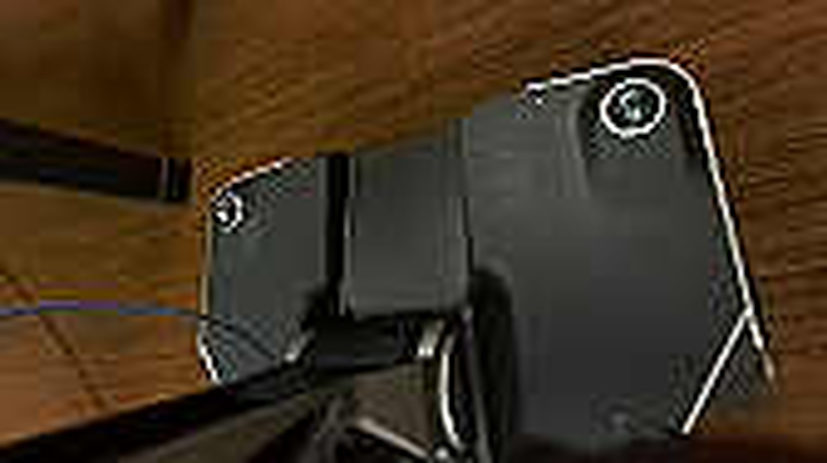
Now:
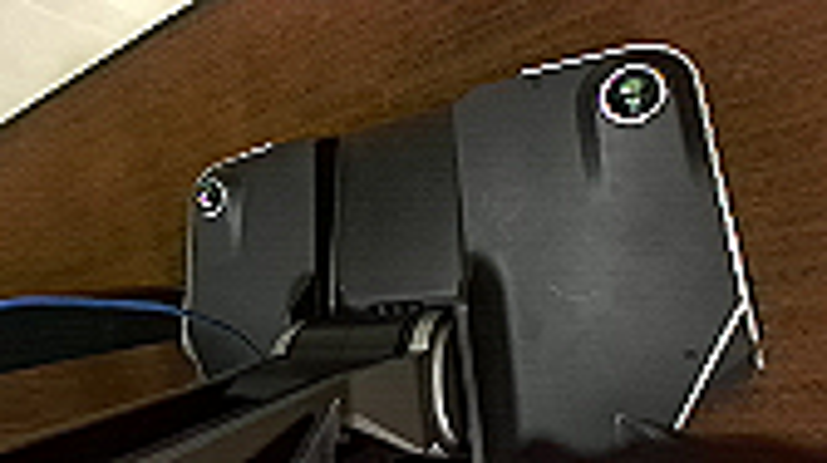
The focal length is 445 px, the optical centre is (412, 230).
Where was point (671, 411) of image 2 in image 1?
[677, 418]
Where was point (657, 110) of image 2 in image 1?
[657, 123]
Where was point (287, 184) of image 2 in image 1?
[301, 198]
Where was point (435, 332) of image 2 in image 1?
[440, 342]
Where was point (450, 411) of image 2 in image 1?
[455, 415]
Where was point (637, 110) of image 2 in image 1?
[637, 122]
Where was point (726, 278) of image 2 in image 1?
[730, 289]
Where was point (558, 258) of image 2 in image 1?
[562, 267]
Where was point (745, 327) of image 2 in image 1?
[750, 333]
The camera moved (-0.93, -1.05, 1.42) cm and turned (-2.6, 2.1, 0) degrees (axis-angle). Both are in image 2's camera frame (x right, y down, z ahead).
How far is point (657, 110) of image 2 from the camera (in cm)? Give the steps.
In image 1: (657, 123)
Lens distortion: small
Without the rotation = (657, 123) rotated by (2.6, -2.1, 0) degrees = (639, 104)
Parallax in x = 639 − 657 = -18 px
Pixels from centre = 639 − 412 = 227 px
Depth = (focal length × move right − pixels from centre × move ahead) ÷ parallax = (445 × (-0.93) − 227 × 1.42) ÷ (-18) = (-413.85 − 322.34) ÷ (-18) = -736.19 ÷ (-18) = 40.9 cm
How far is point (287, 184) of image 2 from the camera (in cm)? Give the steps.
In image 1: (301, 198)
Lens distortion: small
Without the rotation = (301, 198) rotated by (2.6, -2.1, 0) degrees = (283, 177)
Parallax in y = 177 − 184 = -7 px, too small to triangulate
Depth by eye ≈ 58.6 cm
